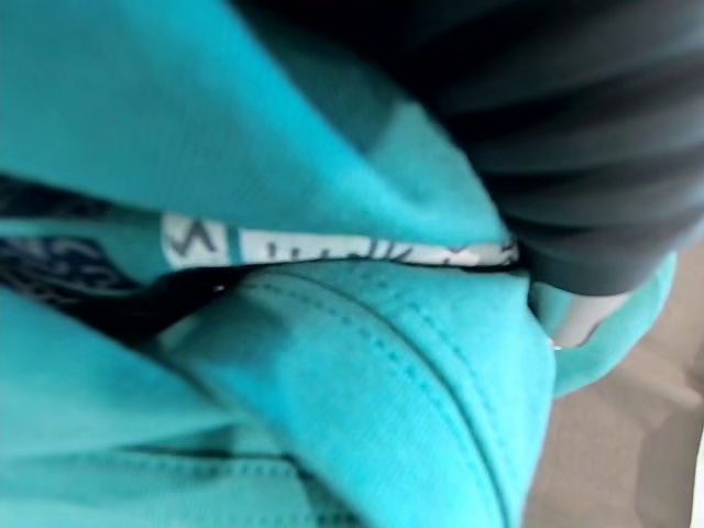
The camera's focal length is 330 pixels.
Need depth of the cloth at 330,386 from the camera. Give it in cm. Around 5.8 centimeters.
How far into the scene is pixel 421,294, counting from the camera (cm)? It's 6.7 centimeters away.
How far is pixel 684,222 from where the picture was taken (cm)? It's about 6.7 centimeters away.
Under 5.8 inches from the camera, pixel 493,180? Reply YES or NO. YES.
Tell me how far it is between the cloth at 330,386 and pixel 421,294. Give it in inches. Approximately 1.0 inches.
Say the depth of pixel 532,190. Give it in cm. I'd estimate 6.6 centimeters.
